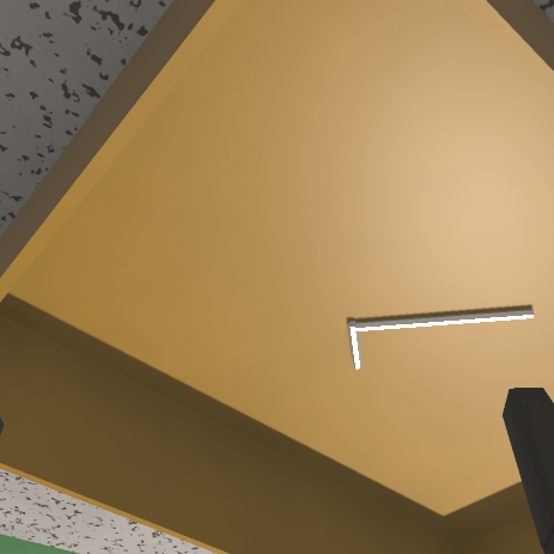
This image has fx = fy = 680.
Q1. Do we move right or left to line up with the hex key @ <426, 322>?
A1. Right

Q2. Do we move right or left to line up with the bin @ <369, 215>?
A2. Right

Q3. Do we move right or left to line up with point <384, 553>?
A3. Right

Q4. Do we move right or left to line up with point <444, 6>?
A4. Right

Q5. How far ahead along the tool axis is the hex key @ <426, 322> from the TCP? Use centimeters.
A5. 12.3 centimeters

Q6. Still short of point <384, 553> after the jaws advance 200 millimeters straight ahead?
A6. Nope

